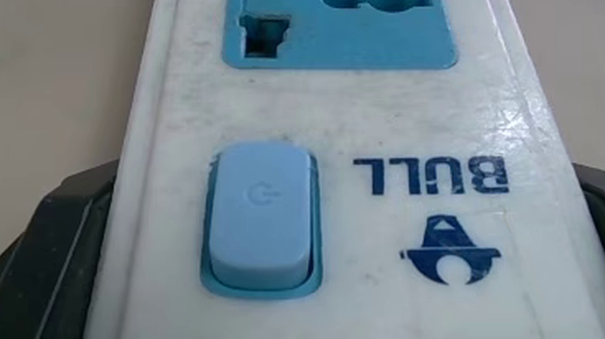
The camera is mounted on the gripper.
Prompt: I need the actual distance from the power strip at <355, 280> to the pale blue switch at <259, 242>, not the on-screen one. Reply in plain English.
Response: The 3D distance between the power strip at <355, 280> and the pale blue switch at <259, 242> comes to 1.1 cm.

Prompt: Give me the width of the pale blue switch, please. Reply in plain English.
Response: From the image, the width of the pale blue switch is estimated at 1.1 cm.

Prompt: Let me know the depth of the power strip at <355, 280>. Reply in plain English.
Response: As far as I can tell, the power strip at <355, 280> is 6.7 cm from the camera.

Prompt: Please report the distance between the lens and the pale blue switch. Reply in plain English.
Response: The depth of the pale blue switch is 6.7 cm.

